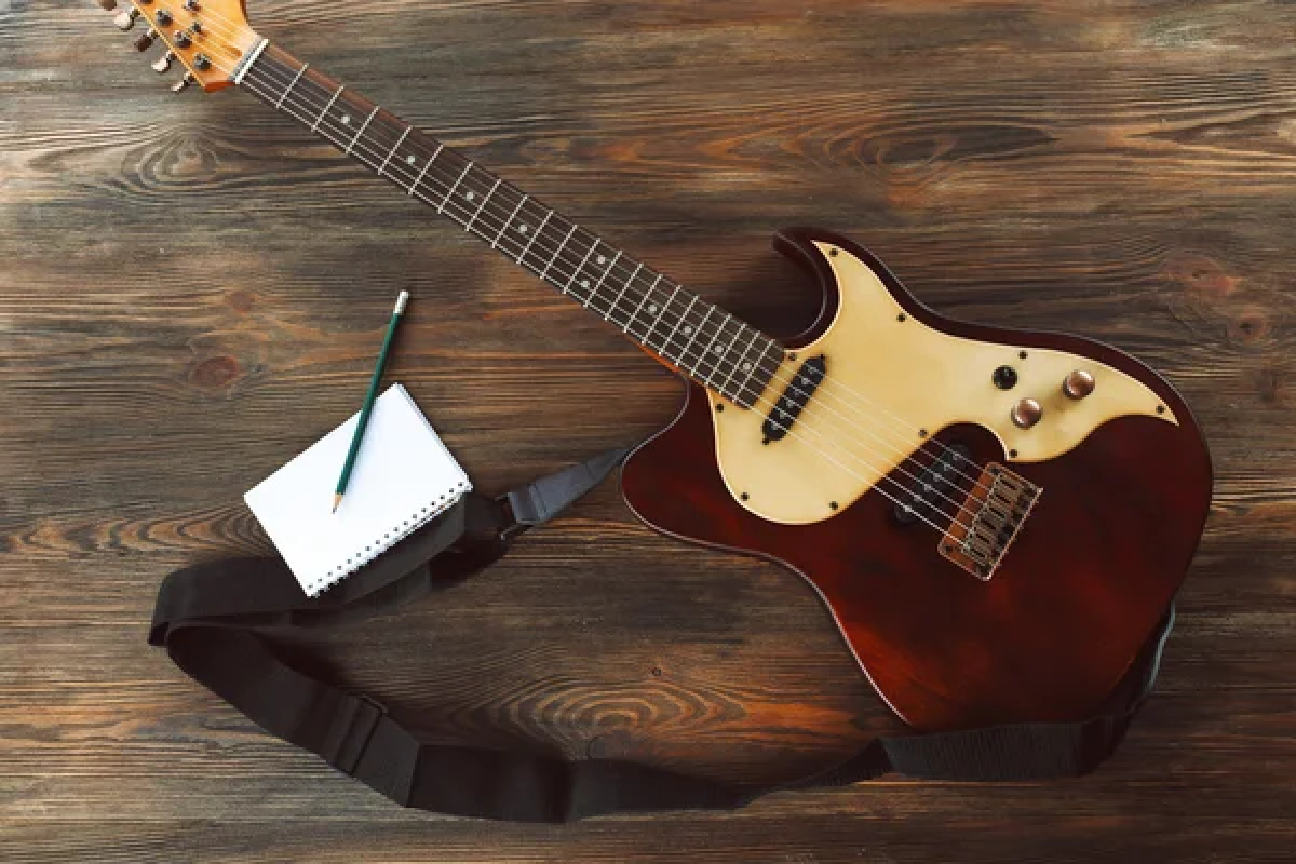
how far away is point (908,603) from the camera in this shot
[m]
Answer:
0.679 metres
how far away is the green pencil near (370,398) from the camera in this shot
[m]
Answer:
0.773 metres
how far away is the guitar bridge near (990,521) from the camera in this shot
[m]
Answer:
0.665 metres
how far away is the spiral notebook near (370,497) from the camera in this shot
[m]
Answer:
0.770 metres
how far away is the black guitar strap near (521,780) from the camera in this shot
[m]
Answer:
0.753 metres
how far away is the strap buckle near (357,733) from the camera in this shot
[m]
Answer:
0.760 metres
